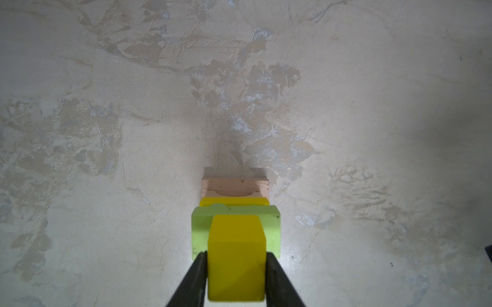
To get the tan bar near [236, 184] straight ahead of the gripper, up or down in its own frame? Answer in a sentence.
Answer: To aim directly at the tan bar near [236, 184], the end effector must shift, in its own frame, down.
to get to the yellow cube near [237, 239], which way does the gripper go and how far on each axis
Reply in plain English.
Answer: 0.1 cm right, 1.1 cm up and 0.3 cm back in the hand's frame.
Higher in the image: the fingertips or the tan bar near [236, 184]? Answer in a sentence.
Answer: The tan bar near [236, 184] is higher in the image.
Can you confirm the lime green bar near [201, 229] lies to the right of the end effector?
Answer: No
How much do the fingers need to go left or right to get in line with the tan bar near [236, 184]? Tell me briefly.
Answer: About 0.2 cm right.
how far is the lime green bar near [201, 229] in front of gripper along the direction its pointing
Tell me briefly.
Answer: About 1.9 cm, forward only.
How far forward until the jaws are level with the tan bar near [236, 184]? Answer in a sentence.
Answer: It's 9.2 cm.
